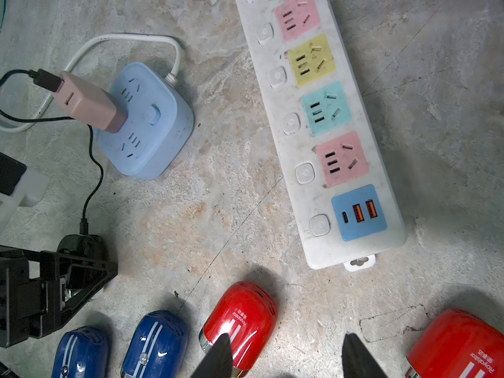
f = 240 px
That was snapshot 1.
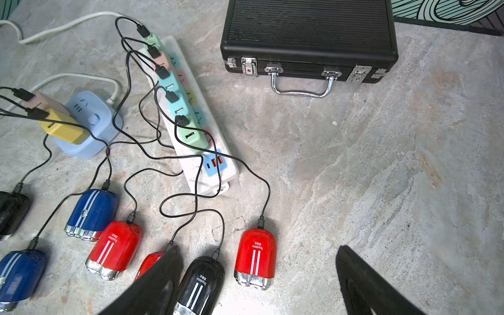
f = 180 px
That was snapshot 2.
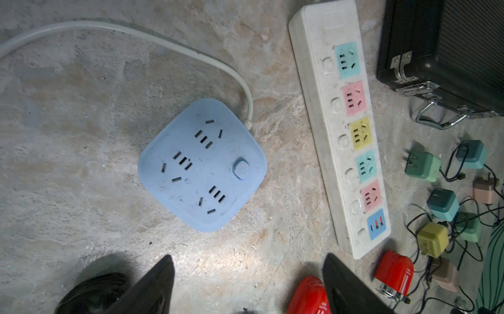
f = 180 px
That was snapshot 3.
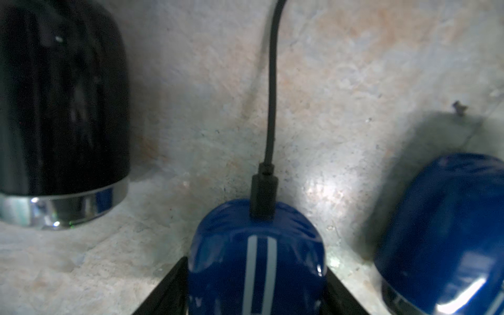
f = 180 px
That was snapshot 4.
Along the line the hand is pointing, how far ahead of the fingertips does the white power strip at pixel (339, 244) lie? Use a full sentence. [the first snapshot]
Depth-wise, along the approach, the white power strip at pixel (339, 244) lies in front of the fingers by 95 mm.
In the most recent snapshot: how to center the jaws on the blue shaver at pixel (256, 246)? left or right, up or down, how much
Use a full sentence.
To aim the arm at the blue shaver at pixel (256, 246), jog it 3 mm right and 37 mm up.
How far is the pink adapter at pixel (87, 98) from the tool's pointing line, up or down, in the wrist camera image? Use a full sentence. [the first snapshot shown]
On the wrist cam picture, the pink adapter at pixel (87, 98) is away from where the fingers aim, vertically, by 75 mm up.
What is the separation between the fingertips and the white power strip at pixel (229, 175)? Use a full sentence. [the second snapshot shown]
From the fingertips, the distance to the white power strip at pixel (229, 175) comes to 195 mm.
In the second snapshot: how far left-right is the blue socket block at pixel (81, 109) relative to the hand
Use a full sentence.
With respect to the gripper tips, the lateral displacement of the blue socket block at pixel (81, 109) is 320 mm left.
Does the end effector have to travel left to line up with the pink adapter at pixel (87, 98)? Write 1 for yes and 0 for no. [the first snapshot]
1
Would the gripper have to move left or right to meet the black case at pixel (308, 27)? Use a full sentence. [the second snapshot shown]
To line up with the black case at pixel (308, 27), the gripper must shift right.
